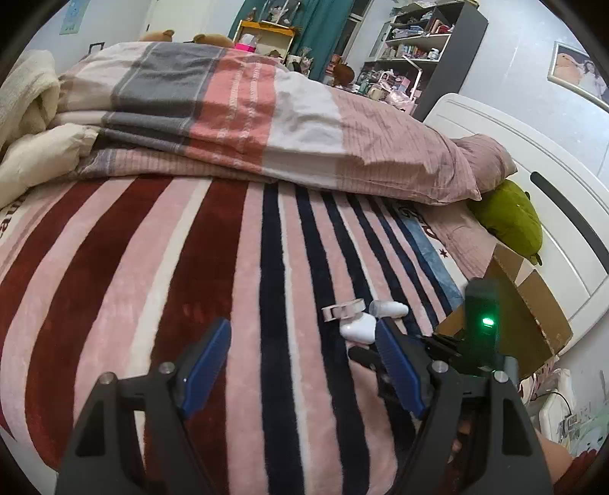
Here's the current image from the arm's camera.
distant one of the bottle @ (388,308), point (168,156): point (168,156)
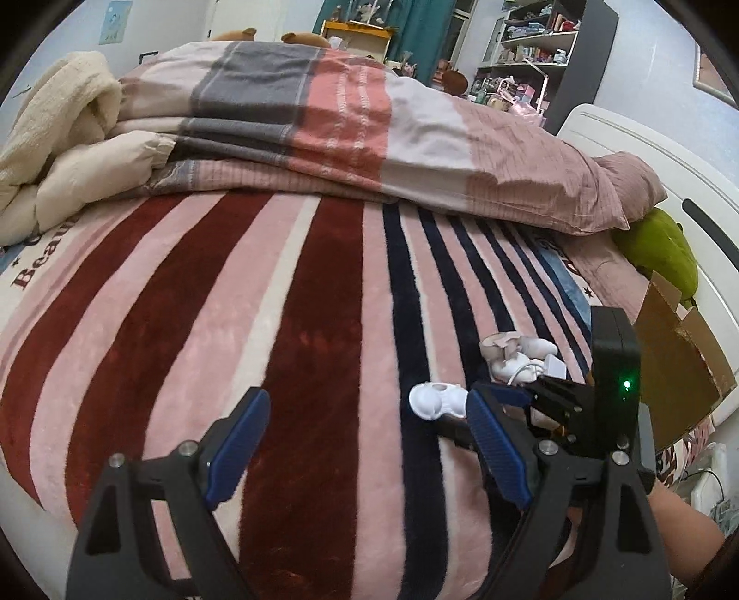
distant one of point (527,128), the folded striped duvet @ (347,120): point (527,128)
